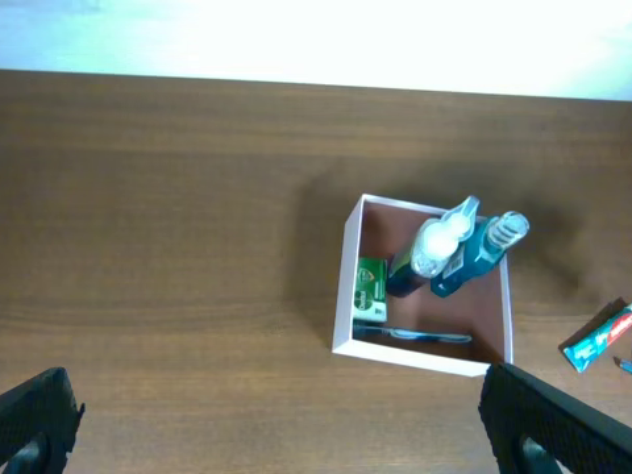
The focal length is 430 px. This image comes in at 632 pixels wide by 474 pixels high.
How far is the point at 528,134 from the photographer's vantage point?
0.77 m

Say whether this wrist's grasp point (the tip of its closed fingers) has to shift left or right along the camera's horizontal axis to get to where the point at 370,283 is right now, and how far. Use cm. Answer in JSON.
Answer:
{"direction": "right", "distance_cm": 7.9}

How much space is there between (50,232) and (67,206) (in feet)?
0.14

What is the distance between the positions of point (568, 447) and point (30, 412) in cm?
9.4

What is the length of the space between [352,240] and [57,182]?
42.7 centimetres

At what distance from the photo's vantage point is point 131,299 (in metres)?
0.54

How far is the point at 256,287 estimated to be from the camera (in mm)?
577

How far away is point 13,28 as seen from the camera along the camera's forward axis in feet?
1.91

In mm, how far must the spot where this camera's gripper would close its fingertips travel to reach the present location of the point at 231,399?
462

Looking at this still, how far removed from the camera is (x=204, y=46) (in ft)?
2.12

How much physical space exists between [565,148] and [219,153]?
1.966 feet

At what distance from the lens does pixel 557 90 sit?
809mm

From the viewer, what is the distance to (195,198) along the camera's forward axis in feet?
2.02

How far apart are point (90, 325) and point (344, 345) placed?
1.045 ft

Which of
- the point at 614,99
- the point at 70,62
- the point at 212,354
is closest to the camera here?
the point at 212,354

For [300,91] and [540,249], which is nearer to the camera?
[540,249]

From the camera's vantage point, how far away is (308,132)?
0.70 metres

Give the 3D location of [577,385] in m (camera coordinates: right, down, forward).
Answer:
(0.354, 0.202, 0.603)

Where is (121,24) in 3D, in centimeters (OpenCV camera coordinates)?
(-28.1, -30.8, 59.6)

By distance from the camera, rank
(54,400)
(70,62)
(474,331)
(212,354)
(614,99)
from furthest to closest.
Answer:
(614,99) > (70,62) > (474,331) > (212,354) > (54,400)

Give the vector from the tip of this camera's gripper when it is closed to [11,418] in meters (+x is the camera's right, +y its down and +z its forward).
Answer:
(-0.045, -0.002, -0.025)

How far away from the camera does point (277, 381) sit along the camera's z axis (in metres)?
0.53

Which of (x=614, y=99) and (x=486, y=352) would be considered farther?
(x=614, y=99)

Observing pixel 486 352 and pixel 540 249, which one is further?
pixel 540 249

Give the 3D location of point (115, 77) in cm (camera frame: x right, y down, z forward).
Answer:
(-32.9, -26.3, 67.6)

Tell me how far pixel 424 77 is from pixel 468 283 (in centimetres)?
36.6

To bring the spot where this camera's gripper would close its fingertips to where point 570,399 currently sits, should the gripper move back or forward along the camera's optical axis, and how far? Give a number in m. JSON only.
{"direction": "back", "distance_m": 0.017}
